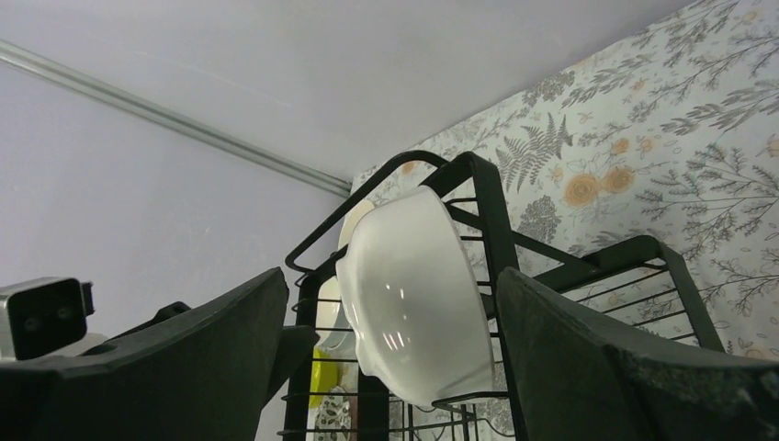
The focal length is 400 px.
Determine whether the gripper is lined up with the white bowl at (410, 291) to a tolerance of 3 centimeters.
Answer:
yes
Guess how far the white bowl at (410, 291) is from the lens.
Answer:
approx. 16.4 centimeters
